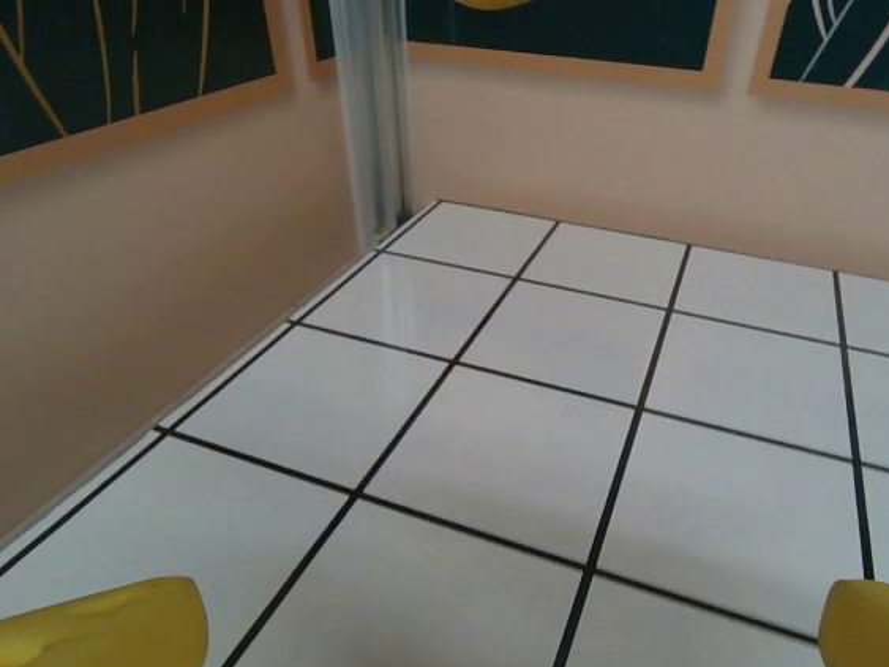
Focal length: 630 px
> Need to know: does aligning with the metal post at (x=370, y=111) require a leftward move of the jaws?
yes
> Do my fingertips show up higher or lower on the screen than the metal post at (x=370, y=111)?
In the photo, the fingertips appear lower than the metal post at (x=370, y=111).
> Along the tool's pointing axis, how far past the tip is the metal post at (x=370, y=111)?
The metal post at (x=370, y=111): 429 millimeters.
